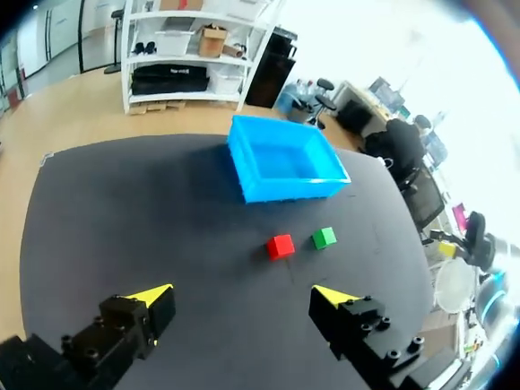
Prompt: The red cube — how wide is it in reality (mm)? A rough figure will do. Reply in plain English.
Response: A grasp on the red cube requires a jaw opening of about 45 mm.

Prompt: Give the depth of the red cube relative to the camera. Measure in mm. A rough figure will do. Reply in plain English.
Response: From the lens, the red cube is about 279 mm away.

